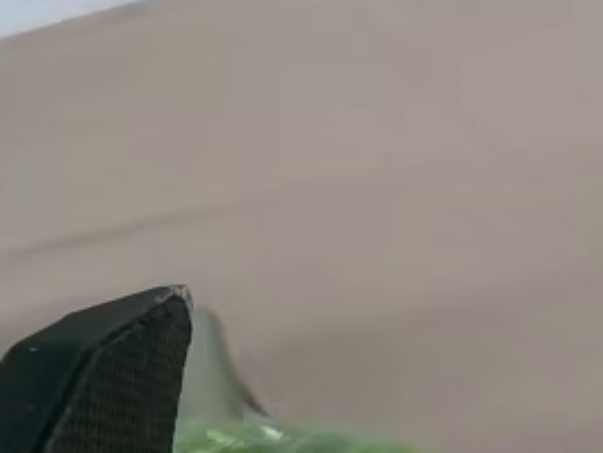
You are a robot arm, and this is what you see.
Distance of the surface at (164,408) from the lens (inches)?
3.8

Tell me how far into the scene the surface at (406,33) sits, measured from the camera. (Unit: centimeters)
59.2

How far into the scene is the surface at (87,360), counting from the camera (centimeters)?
7.8

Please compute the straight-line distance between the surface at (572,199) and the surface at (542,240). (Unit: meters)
0.035

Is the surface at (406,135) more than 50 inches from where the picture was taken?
No.

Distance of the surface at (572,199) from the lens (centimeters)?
41.6

